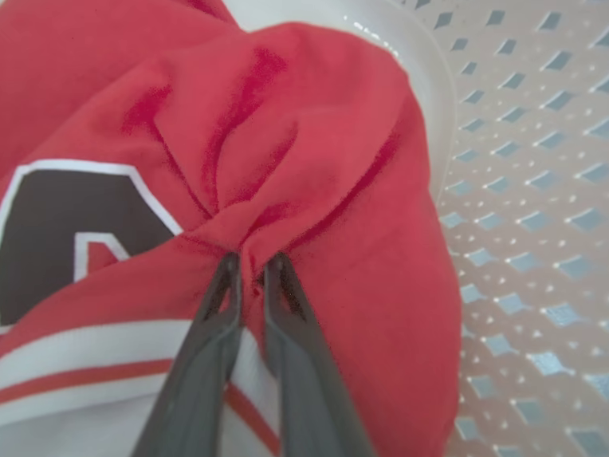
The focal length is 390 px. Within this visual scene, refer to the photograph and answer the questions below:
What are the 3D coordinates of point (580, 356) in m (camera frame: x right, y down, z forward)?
(0.060, 0.028, 0.089)

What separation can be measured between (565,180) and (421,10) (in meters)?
0.084

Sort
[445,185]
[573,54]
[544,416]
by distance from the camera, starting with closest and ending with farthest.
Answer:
1. [544,416]
2. [573,54]
3. [445,185]

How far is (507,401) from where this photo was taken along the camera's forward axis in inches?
3.87

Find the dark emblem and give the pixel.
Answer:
(59, 234)

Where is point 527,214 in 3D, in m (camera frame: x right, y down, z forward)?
(0.060, -0.004, 0.111)

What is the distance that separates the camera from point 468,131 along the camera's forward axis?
0.139 meters

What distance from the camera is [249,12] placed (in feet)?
0.519

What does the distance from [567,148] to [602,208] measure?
0.020 m

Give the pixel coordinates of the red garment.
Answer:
(265, 122)

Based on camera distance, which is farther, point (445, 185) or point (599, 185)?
point (445, 185)

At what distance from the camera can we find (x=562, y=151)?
0.108 meters

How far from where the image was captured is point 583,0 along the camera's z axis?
0.109m

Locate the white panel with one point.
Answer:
(59, 423)

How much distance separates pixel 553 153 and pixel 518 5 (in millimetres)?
49

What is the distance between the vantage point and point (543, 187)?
0.110 metres

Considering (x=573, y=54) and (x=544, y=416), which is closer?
(x=544, y=416)

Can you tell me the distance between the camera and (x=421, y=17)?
0.496ft

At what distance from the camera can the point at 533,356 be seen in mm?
97

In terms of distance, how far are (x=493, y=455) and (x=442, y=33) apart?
13.7 centimetres
